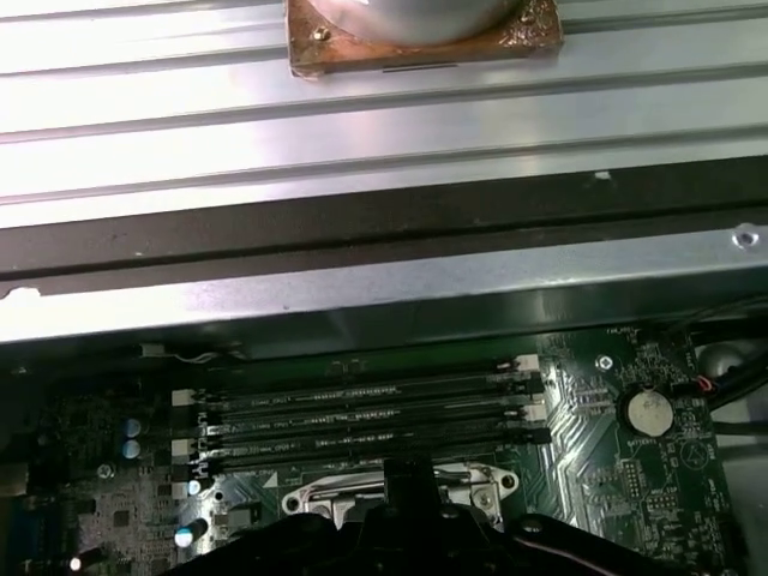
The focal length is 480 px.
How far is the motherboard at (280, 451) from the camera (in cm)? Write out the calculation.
Actual size ~ 29.5 cm
Opposite edges: (38, 453), (716, 450)
Size in pixels = sqrt((716 - 38)**2 + (453 - 450)**2) = 678 px
Depth = focal length * actual size / size in pixels = 480 * 29.5 / 678 = 20.9 cm
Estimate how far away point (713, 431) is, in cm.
21.2
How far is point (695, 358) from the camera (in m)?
0.22
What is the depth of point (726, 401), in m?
0.22
